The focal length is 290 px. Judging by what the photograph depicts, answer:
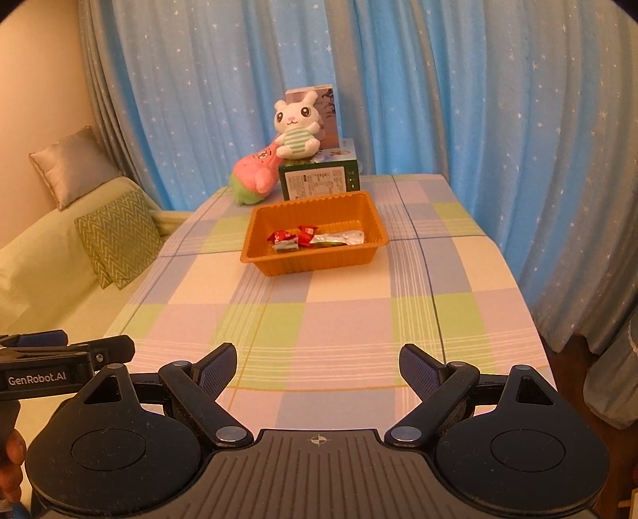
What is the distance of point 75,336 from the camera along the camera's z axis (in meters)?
0.952

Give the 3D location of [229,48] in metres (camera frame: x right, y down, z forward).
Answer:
(-0.336, -0.854, 0.840)

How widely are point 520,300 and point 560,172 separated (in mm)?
702

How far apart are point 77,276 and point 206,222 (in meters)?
0.916

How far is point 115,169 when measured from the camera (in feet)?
4.407

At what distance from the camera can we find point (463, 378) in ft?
0.259

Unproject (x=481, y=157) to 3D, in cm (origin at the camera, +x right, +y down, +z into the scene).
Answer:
(56.3, -41.2, 86.5)

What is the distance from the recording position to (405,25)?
2.149 feet

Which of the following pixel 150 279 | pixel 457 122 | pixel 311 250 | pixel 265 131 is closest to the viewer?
pixel 311 250

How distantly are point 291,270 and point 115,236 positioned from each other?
110.0 cm

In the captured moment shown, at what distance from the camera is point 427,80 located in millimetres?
716

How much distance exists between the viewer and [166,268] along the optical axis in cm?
66.4

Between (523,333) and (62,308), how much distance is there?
66.93 inches

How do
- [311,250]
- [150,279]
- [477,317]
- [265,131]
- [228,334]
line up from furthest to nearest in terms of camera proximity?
[265,131], [150,279], [311,250], [228,334], [477,317]

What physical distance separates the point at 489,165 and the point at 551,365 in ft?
3.090

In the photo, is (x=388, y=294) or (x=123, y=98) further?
(x=123, y=98)

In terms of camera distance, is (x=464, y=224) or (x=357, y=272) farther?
(x=464, y=224)

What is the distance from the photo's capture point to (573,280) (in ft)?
2.958

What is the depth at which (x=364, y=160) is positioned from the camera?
3.113 feet

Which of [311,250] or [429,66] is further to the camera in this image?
[429,66]

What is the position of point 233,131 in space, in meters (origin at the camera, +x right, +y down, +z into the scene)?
(-0.348, -0.592, 1.088)

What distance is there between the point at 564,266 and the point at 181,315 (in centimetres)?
134.1

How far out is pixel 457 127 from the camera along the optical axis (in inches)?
31.96
